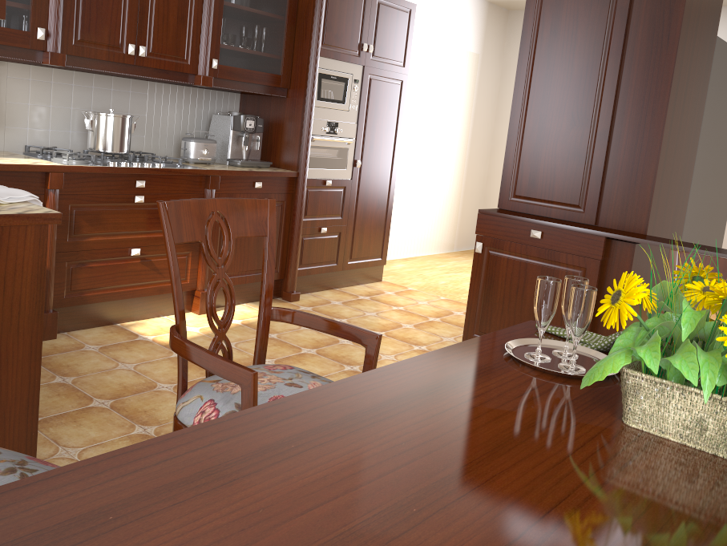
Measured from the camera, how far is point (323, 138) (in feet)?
14.6

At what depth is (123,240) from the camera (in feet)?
11.5

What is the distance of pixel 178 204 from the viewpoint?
1471 mm

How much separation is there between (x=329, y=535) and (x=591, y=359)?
79cm

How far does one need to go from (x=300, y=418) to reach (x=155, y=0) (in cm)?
313

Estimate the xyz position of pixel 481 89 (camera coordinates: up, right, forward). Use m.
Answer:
(1.81, 1.16, 6.91)

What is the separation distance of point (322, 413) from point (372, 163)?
160 inches

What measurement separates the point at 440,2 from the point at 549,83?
314cm

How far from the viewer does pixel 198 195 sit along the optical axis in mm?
3807

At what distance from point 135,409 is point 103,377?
347mm

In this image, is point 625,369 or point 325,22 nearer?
point 625,369

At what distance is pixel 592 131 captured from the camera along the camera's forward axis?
10.6 ft

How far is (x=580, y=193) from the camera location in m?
3.28

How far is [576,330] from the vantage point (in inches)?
48.5

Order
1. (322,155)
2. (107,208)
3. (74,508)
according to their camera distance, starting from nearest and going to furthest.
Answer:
(74,508)
(107,208)
(322,155)

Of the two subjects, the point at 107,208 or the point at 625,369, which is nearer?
the point at 625,369

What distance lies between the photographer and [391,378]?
1.11 meters

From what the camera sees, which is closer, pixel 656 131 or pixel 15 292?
pixel 15 292

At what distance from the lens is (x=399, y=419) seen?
958 mm

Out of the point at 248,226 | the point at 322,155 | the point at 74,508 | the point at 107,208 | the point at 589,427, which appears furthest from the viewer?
the point at 322,155

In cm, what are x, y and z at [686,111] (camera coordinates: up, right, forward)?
(74, 148, 323)

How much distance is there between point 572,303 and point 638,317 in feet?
0.73

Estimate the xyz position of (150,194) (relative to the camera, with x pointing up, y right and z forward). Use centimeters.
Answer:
(40, -109, 357)
